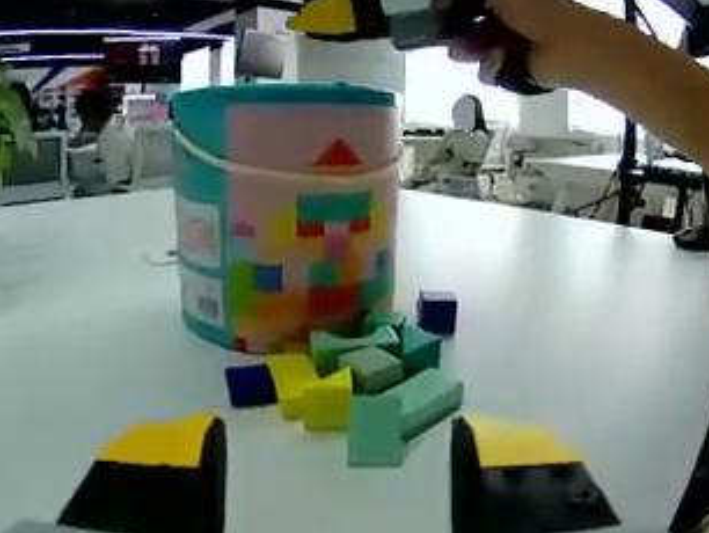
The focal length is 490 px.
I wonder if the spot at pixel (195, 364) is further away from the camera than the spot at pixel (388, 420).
Yep

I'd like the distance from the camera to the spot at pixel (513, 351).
Its depth is about 384 millimeters.

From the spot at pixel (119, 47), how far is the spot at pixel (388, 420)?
My estimate is 3683 millimeters.

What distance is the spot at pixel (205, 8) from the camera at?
The depth is 5675 millimeters.

